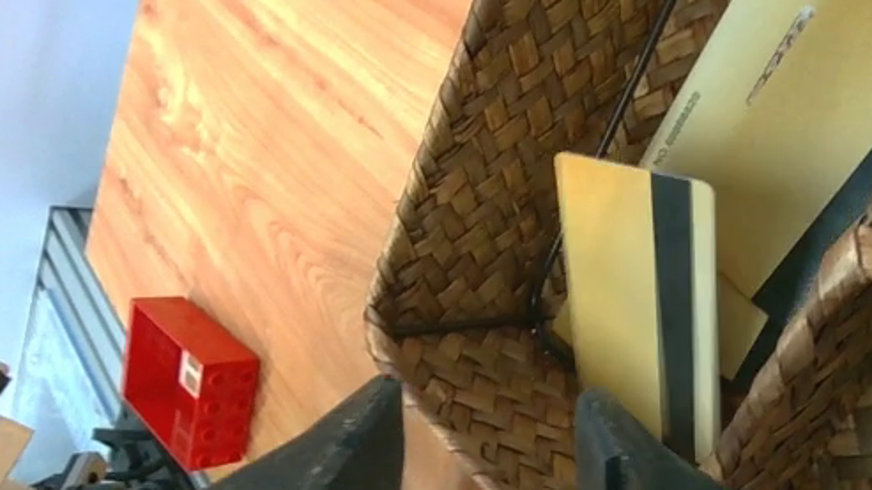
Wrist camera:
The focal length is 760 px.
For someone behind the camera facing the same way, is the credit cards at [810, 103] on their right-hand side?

Yes.

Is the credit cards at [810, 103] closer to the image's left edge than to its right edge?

No.

